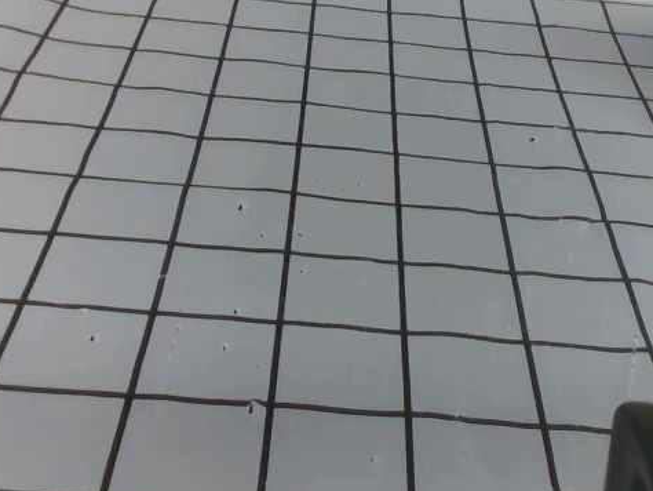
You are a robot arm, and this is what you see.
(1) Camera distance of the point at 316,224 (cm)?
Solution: approximately 37.4 centimetres
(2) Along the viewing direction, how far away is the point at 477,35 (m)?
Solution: approximately 0.528 metres
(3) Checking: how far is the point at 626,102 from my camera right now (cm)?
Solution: approximately 47.8 centimetres
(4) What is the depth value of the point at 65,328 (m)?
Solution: approximately 0.317 metres
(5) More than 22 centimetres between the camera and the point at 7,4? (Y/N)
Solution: Y
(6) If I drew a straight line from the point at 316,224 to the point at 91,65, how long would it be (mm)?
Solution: approximately 175 millimetres
